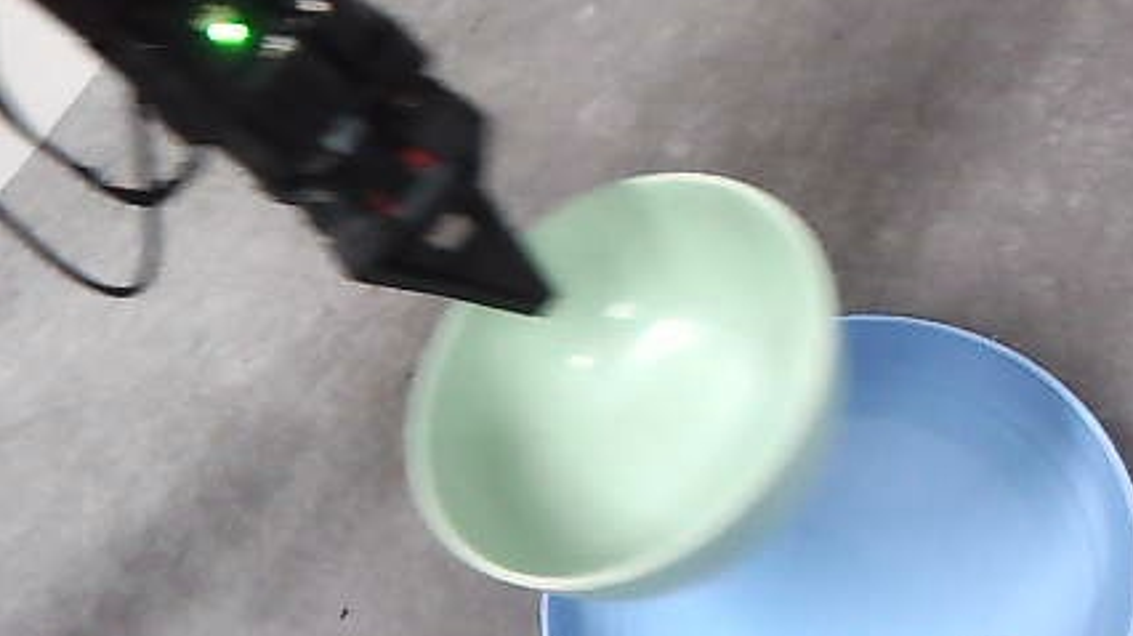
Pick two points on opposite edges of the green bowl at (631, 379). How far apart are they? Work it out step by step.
Real size ≈ 14.7 cm
Edge pixels: (457, 554), (795, 216)
Apparent size = √((795 − 457)² + (554 − 216)²) = 478 px
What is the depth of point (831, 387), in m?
0.351
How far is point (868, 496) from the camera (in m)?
0.424
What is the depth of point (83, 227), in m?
0.761
